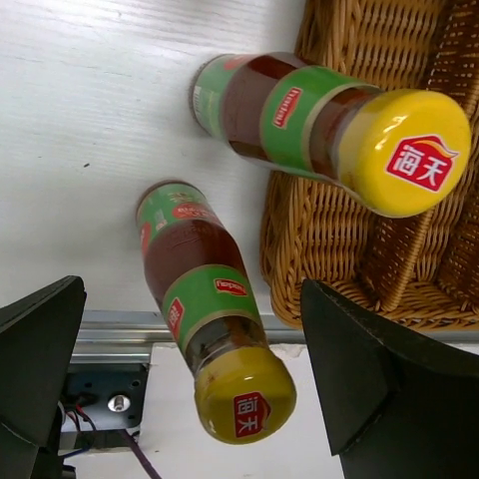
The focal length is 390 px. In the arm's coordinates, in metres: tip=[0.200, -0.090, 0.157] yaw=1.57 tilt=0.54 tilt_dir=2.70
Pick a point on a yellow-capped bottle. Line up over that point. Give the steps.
Yellow-capped bottle: pixel (193, 261)
Spot straight below the gripper: (169, 240)
Gap right in the picture ≈ 0.007 m
Gap up in the picture ≈ -0.002 m
Picture right, in the arm's axes = (cos(yaw), sin(yaw)) = (cos(1.57), sin(1.57)) = (0.001, 1.000)
Picture up, in the arm's axes = (-sin(yaw), cos(yaw)) = (-1.000, 0.001)
Move = gap right × picture right + gap up × picture up = 0.007 × (0.001, 1.000) + (-0.002) × (-1.000, 0.001) = (0.002, 0.007) m
Goal = tip + move = (0.200, -0.090) + (0.002, 0.007) = (0.202, -0.083) m
Distance to move = √(0.002² + 0.007²) = 0.007 m
Already lined up (within 0.02 m)? 0.007 < 0.02, so yes
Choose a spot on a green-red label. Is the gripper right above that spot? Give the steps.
Green-red label: pixel (213, 291)
Spot straight below the gripper: (169, 240)
Gap right in the picture ≈ 0.010 m
Gap up in the picture ≈ -0.005 m
Picture right, in the arm's axes = (cos(yaw), sin(yaw)) = (cos(1.57), sin(1.57)) = (0.001, 1.000)
Picture up, in the arm's axes = (-sin(yaw), cos(yaw)) = (-1.000, 0.001)
Move = gap right × picture right + gap up × picture up = 0.010 × (0.001, 1.000) + (-0.005) × (-1.000, 0.001) = (0.005, 0.010) m
Goal = tip + move = (0.200, -0.090) + (0.005, 0.010) = (0.205, -0.080) m
Distance to move = √(0.005² + 0.010²) = 0.011 m
Lined up (within 0.02 m)? 0.011 < 0.02, so yes
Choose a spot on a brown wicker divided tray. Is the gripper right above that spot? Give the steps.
Brown wicker divided tray: pixel (447, 266)
Spot straight below the gripper: (169, 240)
Gap right in the picture ≈ 0.263 m
Gap up in the picture ≈ -0.083 m
Picture right, in the arm's axes = (cos(yaw), sin(yaw)) = (cos(1.57), sin(1.57)) = (0.001, 1.000)
Picture up, in the arm's axes = (-sin(yaw), cos(yaw)) = (-1.000, 0.001)
Move = gap right × picture right + gap up × picture up = 0.263 × (0.001, 1.000) + (-0.083) × (-1.000, 0.001) = (0.083, 0.263) m
Goal = tip + move = (0.200, -0.090) + (0.083, 0.263) = (0.283, 0.173) m
Distance to move = √(0.083² + 0.263²) = 0.276 m
Lined up (within 0.02 m)? 0.276 ≥ 0.02, so no
